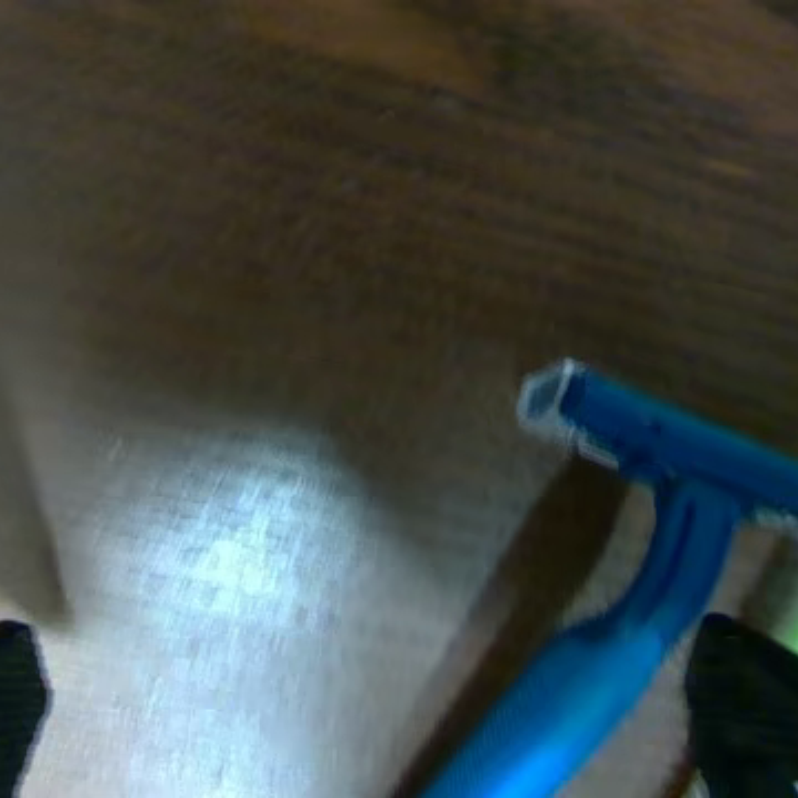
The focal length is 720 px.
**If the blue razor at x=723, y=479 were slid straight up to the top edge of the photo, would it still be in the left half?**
No.

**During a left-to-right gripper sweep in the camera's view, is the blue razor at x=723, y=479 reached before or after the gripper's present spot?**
After.

